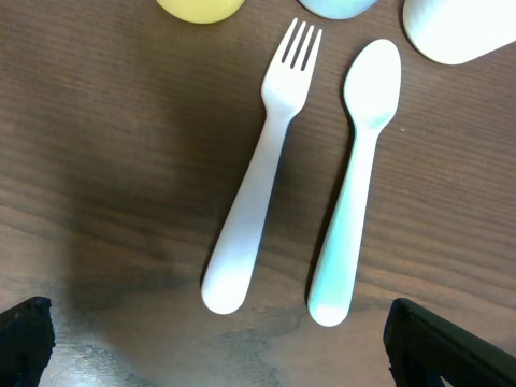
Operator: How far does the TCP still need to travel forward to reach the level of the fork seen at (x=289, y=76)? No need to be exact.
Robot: 13 centimeters.
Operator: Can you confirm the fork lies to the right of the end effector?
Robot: Yes.
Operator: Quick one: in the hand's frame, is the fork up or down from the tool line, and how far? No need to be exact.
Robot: Up: 5 centimeters.
